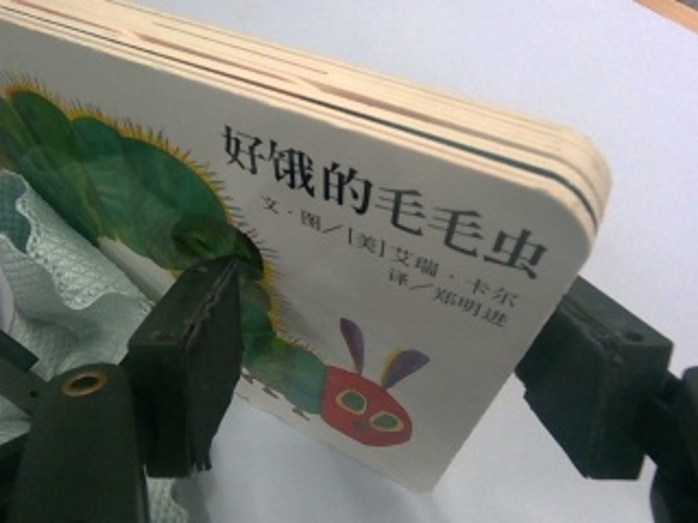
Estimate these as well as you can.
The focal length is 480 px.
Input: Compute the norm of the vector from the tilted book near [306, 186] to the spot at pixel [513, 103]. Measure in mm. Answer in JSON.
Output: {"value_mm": 245}
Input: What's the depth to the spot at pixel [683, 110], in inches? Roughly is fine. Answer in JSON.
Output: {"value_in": 11}
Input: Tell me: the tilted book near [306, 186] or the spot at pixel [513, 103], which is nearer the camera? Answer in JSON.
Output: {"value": "tilted book near [306, 186]"}
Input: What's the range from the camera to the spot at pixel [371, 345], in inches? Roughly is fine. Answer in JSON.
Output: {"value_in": 3}
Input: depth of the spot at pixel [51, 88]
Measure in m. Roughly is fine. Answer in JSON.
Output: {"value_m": 0.08}
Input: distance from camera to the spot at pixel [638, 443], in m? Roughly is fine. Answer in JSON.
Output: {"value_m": 0.07}
